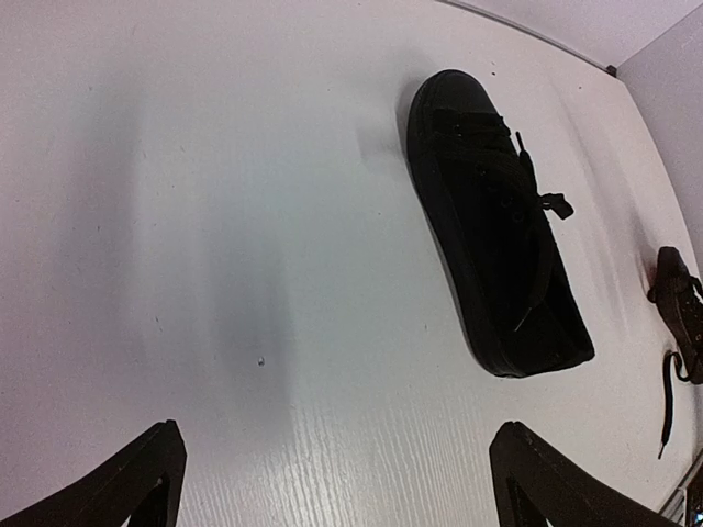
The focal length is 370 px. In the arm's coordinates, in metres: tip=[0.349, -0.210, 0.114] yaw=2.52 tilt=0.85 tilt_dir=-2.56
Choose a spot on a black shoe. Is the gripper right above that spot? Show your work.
Black shoe: at (484, 205)
Spot straight below the gripper: (267, 413)
Error right in the picture ≈ 0.132 m
Error up in the picture ≈ 0.132 m
Picture right, in the arm's axes = (cos(yaw), sin(yaw)) = (cos(2.52), sin(2.52)) = (-0.813, 0.582)
Picture up, in the arm's axes = (-sin(yaw), cos(yaw)) = (-0.582, -0.813)
Move = error right × picture right + error up × picture up = 0.132 × (-0.813, 0.582) + 0.132 × (-0.582, -0.813) = (-0.184, -0.030) m
Target = tip + move = (0.349, -0.210) + (-0.184, -0.030) = (0.165, -0.240) m
Length of the move = √((-0.184)² + (-0.030)²) = 0.186 m
Lined up (within 0.02 m)? 0.186 ≥ 0.02, so no
